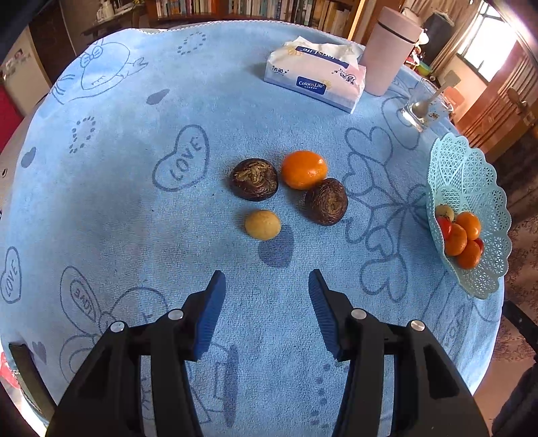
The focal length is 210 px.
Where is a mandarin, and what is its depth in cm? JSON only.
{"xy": [304, 169], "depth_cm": 16.8}
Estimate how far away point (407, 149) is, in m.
0.226
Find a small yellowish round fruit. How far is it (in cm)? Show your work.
Location: (262, 224)
Endpoints: (243, 225), (281, 225)
Size in the image = 281 − 243 = 38 px
Physical size ≈ 3.0 cm
Depth = focal length × physical size ÷ size in the image = 210 × 3.0 ÷ 38 = 16.6 cm
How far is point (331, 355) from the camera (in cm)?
14.7
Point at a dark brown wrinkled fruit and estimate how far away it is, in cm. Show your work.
Location: (255, 179)
Endpoints: (230, 180), (278, 180)
Size in the image = 278 − 230 = 48 px
Physical size ≈ 4.0 cm
Depth = focal length × physical size ÷ size in the image = 210 × 4.0 ÷ 48 = 17.5 cm
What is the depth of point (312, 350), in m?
0.148
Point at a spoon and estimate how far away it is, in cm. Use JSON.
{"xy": [422, 111], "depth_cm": 22.2}
